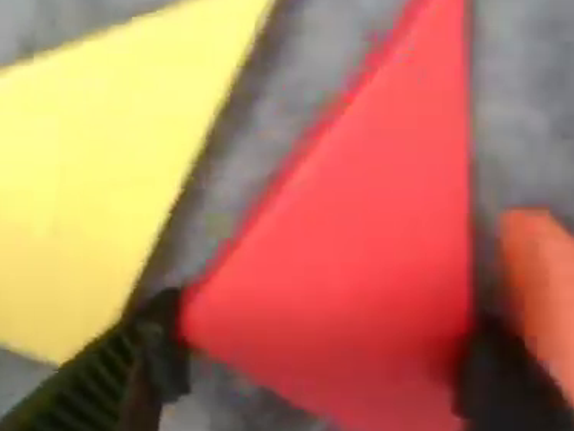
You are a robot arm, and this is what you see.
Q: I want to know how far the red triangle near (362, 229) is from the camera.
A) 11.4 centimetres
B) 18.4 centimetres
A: A)
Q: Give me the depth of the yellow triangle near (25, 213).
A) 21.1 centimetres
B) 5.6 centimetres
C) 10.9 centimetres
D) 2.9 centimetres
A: C)
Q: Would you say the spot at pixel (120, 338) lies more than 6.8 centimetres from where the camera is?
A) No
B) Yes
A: B)
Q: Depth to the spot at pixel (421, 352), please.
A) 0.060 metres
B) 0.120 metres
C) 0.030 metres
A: B)
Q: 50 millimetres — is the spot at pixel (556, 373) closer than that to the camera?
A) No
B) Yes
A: A)
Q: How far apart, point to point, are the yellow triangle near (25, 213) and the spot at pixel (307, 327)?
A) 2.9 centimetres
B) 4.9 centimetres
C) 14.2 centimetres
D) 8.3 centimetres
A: B)
